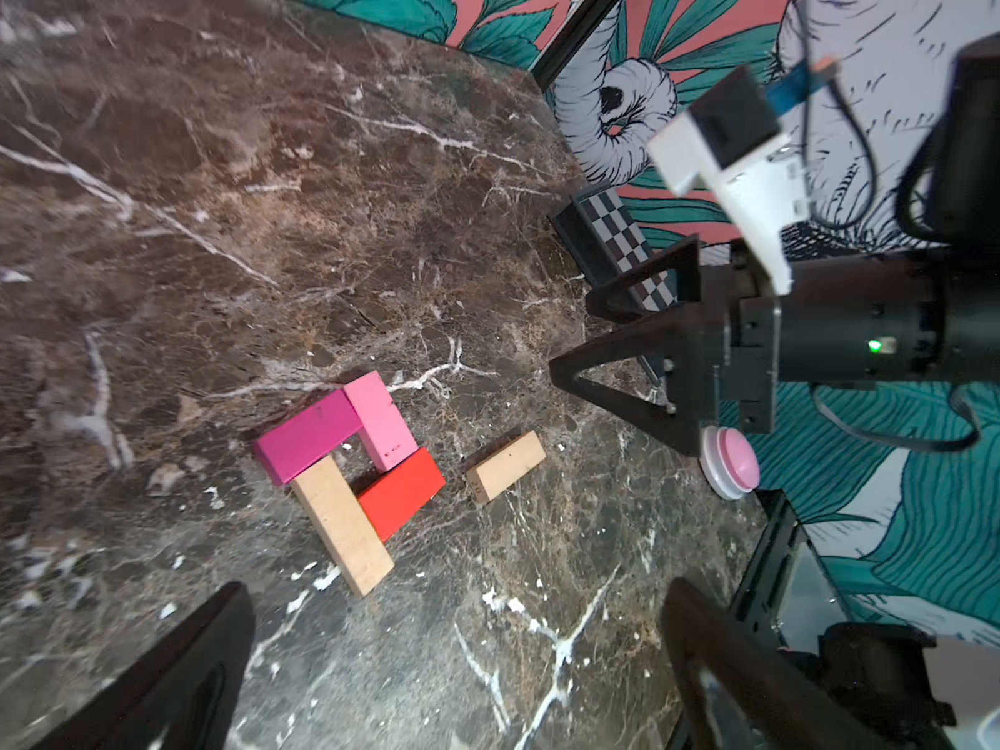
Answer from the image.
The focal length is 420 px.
Query: Okay, and how long is the pink brick near x=295, y=446?
Result: That's around 6.1 cm.
Query: The pink brick near x=295, y=446 — how wide is it in reality?
Result: Something like 2.8 cm.
Query: I'd like the distance from the camera to the pink brick near x=295, y=446.
Result: Maybe 24.8 cm.
